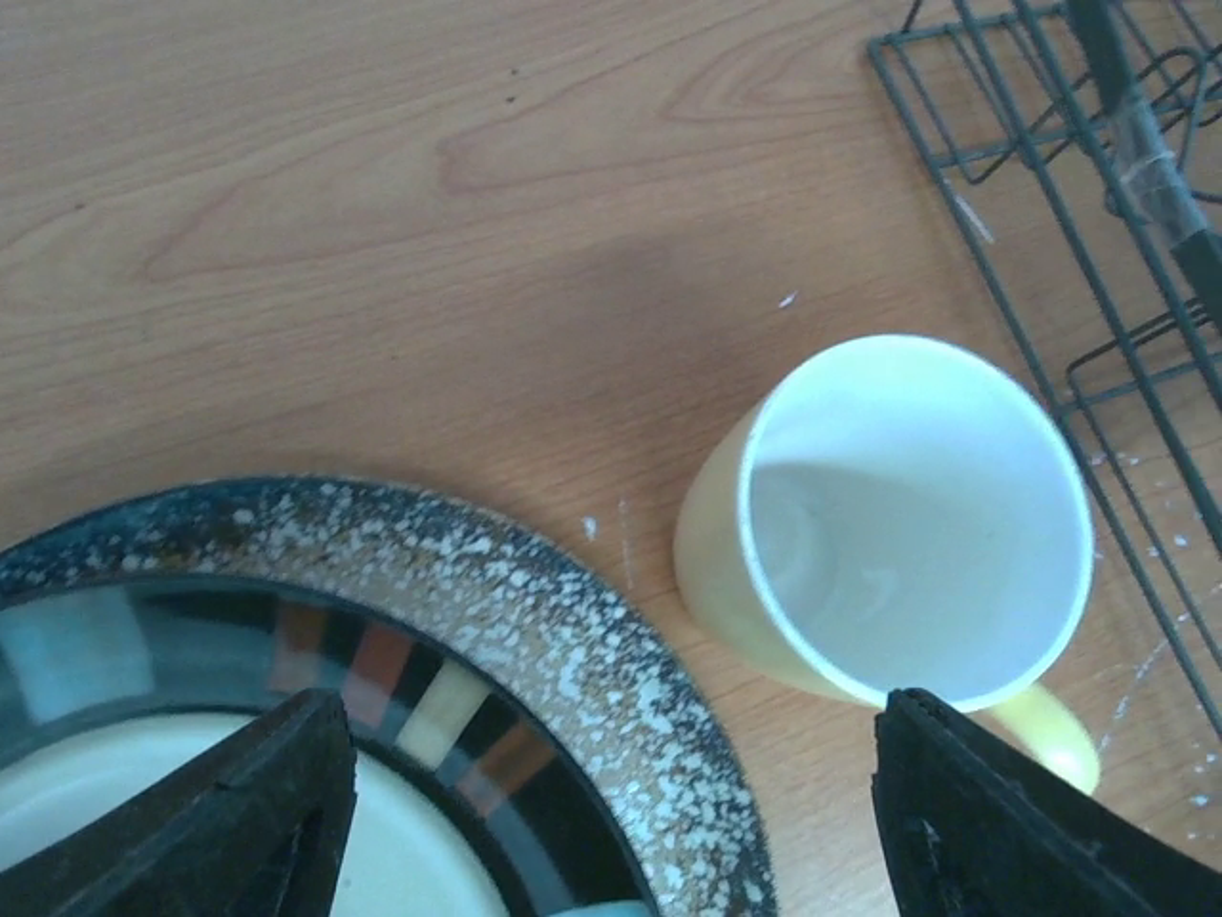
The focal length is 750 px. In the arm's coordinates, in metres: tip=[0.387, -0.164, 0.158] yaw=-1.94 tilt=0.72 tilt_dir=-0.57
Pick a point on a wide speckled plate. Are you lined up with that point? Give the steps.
Wide speckled plate: pixel (468, 581)
Spot straight below the gripper: (539, 696)
Gap right in the image ≈ -0.023 m
Gap up in the image ≈ 0.034 m
Image right, in the arm's axes = (cos(yaw), sin(yaw)) = (cos(-1.94), sin(-1.94)) = (-0.361, -0.933)
Image up, in the arm's axes = (-sin(yaw), cos(yaw)) = (0.933, -0.361)
Move = gap right × image right + gap up × image up = -0.023 × (-0.361, -0.933) + 0.034 × (0.933, -0.361) = (0.040, 0.009) m
Goal = tip + move = (0.387, -0.164) + (0.040, 0.009) = (0.427, -0.155) m
Distance to move = √(0.040² + 0.009²) = 0.041 m
Lined up (within 0.02 m)? 0.041 ≥ 0.02, so no
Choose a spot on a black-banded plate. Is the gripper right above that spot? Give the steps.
Black-banded plate: pixel (548, 772)
Spot straight below the gripper: (539, 696)
Gap right in the image ≈ -0.002 m
Gap up in the image ≈ -0.015 m
Image right, in the arm's axes = (cos(yaw), sin(yaw)) = (cos(-1.94), sin(-1.94)) = (-0.361, -0.933)
Image up, in the arm's axes = (-sin(yaw), cos(yaw)) = (0.933, -0.361)
Move = gap right × image right + gap up × image up = -0.002 × (-0.361, -0.933) + (-0.015) × (0.933, -0.361) = (-0.013, 0.007) m
Goal = tip + move = (0.387, -0.164) + (-0.013, 0.007) = (0.374, -0.157) m
Distance to move = √((-0.013)² + 0.007²) = 0.015 m
Lined up (within 0.02 m)? 0.015 < 0.02, so yes
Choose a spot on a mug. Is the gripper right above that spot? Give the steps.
Mug: pixel (884, 533)
Spot straight below the gripper: (539, 696)
Gap right in the image ≈ 0.104 m
Gap up in the image ≈ 0.048 m
Image right, in the arm's axes = (cos(yaw), sin(yaw)) = (cos(-1.94), sin(-1.94)) = (-0.361, -0.933)
Image up, in the arm's axes = (-sin(yaw), cos(yaw)) = (0.933, -0.361)
Move = gap right × image right + gap up × image up = 0.104 × (-0.361, -0.933) + 0.048 × (0.933, -0.361) = (0.007, -0.114) m
Goal = tip + move = (0.387, -0.164) + (0.007, -0.114) = (0.394, -0.278) m
Distance to move = √(0.007² + (-0.114)²) = 0.114 m
Lined up (within 0.02 m)? 0.114 ≥ 0.02, so no
